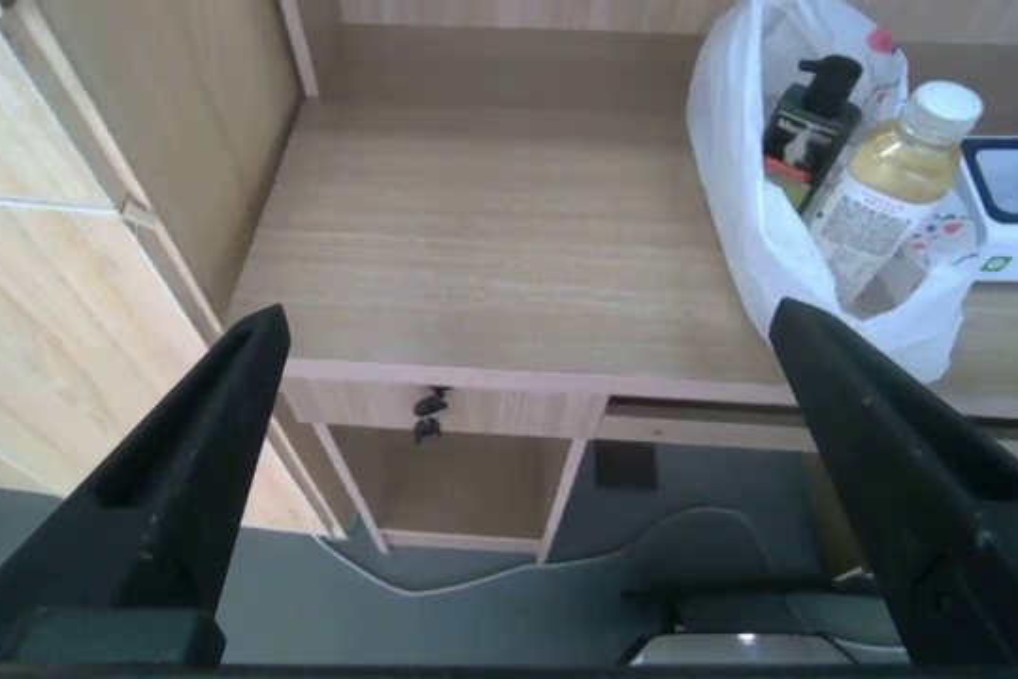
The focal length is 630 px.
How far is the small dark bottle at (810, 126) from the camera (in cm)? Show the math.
Real size ≈ 6.1 cm
Opposite edges: (775, 107), (843, 145)
Apparent size = √((843 − 775)² + (145 − 107)²) = 78 px
Distance = focal length × real size ÷ apparent size = 630 × 6.1 ÷ 78 = 49.3 cm
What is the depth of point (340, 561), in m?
1.102
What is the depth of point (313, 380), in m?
0.539
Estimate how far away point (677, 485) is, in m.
1.169
